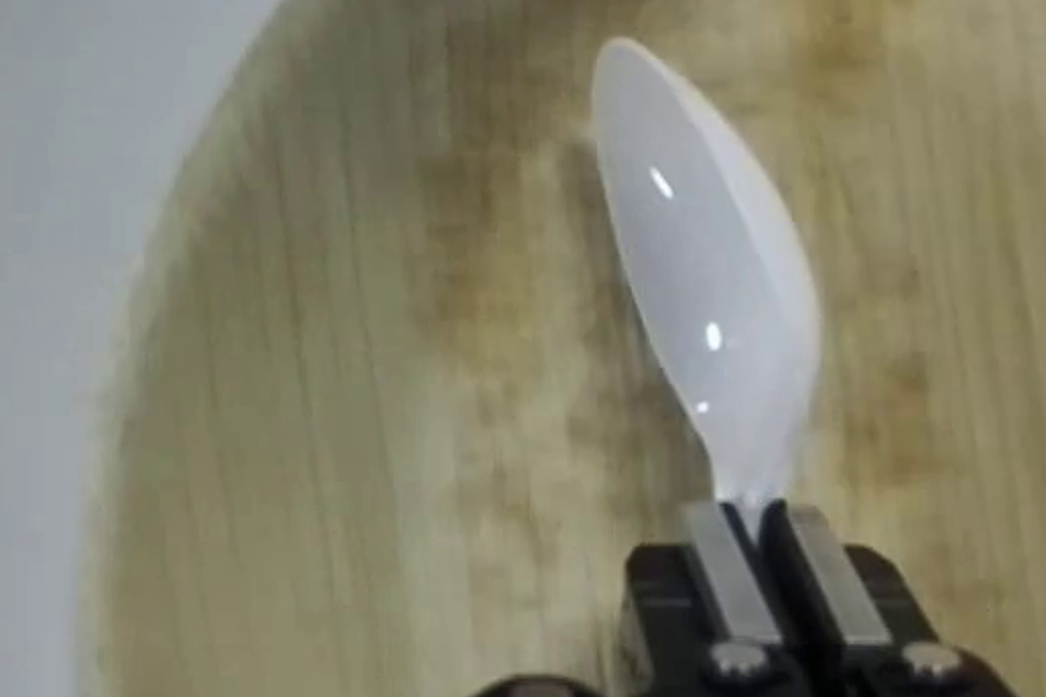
How big is the spoon at (711, 279) along its longest side in inches? Return JSON.
=> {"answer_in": 2.3}
the spoon at (711, 279), width
In inches, please. Return JSON.
=> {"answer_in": 0.9}
Estimate the distance from the camera to the spoon at (711, 279). In inches, please. Return JSON.
=> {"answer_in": 6.8}
Camera-to-plate at (277, 517) range in inches? Return JSON.
=> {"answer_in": 7.5}
